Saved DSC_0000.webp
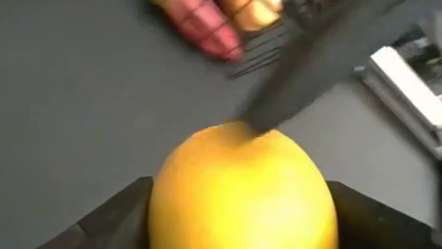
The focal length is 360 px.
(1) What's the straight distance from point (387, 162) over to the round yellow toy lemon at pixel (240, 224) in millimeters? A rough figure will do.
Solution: The straight-line distance between point (387, 162) and the round yellow toy lemon at pixel (240, 224) is 584 mm.
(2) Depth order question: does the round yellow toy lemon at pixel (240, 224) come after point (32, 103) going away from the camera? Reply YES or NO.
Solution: NO
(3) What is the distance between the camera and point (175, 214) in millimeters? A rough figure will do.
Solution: Looking through the camera, point (175, 214) is about 84 mm away.
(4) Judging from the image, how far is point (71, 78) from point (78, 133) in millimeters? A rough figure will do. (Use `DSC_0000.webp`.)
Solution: The 3D distance between point (71, 78) and point (78, 133) comes to 50 mm.
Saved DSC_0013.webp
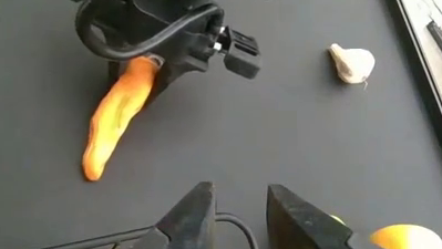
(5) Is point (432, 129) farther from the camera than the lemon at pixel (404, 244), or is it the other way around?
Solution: Checking point (432, 129) against the lemon at pixel (404, 244), the farther from the camera turns out to be point (432, 129).
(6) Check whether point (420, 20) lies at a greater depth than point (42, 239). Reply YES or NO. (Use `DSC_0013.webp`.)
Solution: YES
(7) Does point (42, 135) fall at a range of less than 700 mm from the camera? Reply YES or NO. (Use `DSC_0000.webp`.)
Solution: YES
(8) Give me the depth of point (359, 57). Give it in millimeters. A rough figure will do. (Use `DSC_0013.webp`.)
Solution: The z-distance from the camera to point (359, 57) is 484 mm.
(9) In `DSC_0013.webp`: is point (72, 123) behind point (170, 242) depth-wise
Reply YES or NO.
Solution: YES
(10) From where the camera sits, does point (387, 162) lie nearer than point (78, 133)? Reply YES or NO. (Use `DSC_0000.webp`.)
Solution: NO
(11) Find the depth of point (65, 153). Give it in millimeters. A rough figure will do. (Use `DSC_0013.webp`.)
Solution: The photo places point (65, 153) at a depth of 310 mm.
